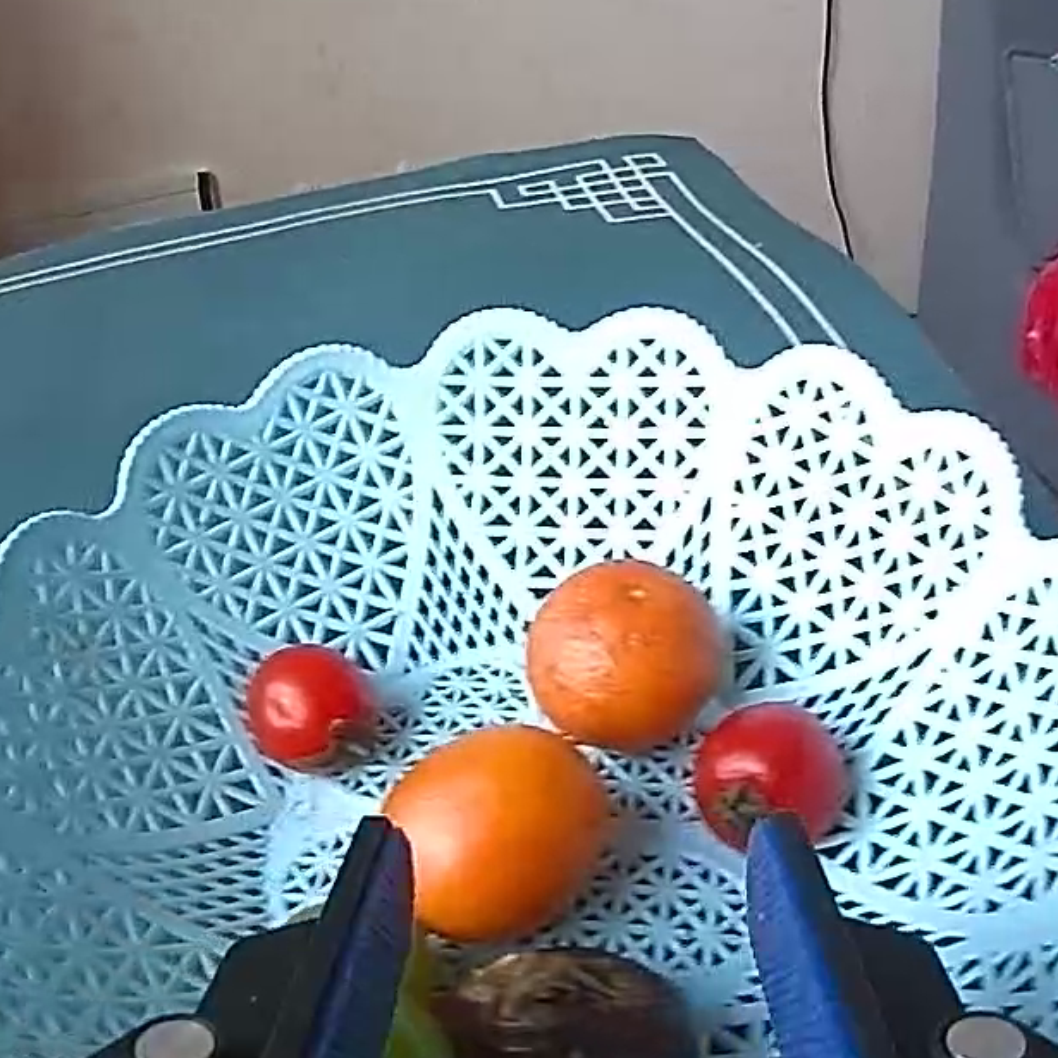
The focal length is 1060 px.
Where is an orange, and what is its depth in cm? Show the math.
Location: (623, 652)
Edge pixels: (548, 598), (697, 712)
Size in the image = √((697 − 548)² + (712 − 598)²) = 188 px
Real size ≈ 3.6 cm
Depth = focal length × real size ÷ size in the image = 1060 × 3.6 ÷ 188 = 20.3 cm
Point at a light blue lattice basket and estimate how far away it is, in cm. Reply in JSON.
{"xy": [97, 831], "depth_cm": 18.1}
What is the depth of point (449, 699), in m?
0.230
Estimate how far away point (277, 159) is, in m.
1.336
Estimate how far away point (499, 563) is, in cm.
24.9
